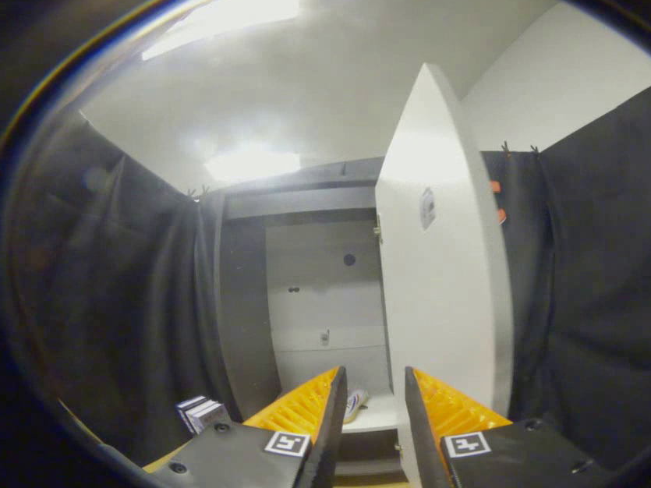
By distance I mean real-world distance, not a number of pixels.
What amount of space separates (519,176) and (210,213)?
4.890ft

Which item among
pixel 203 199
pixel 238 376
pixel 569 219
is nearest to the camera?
pixel 238 376

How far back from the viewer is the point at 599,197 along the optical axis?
0.495m

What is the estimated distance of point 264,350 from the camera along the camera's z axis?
0.649 meters

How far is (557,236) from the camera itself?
2.304ft

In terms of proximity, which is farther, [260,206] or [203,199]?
[203,199]

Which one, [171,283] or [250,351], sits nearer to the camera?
[250,351]

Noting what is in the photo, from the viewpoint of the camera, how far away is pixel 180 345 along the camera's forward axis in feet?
3.313

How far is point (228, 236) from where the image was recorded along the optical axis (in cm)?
54.3

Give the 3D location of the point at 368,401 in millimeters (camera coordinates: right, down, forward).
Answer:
(89, 484, 561)

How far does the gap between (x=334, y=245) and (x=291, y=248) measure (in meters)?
0.139

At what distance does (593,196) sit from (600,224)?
0.425ft

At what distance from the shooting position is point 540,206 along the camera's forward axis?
0.773 meters

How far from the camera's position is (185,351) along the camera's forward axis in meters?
1.015

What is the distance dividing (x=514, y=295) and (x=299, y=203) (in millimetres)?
820

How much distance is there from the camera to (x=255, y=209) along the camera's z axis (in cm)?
56.0

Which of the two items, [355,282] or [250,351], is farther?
[355,282]

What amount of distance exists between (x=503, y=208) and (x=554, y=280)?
401 mm

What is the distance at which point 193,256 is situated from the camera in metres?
1.201

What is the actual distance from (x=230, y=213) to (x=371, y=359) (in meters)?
0.614

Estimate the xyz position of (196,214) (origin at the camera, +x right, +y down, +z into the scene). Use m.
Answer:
(-0.709, -0.191, 1.250)

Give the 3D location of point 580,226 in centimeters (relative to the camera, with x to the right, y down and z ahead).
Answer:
(91.9, -11.1, 59.1)

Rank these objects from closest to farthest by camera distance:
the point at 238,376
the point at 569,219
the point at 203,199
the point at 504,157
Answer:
1. the point at 238,376
2. the point at 569,219
3. the point at 504,157
4. the point at 203,199
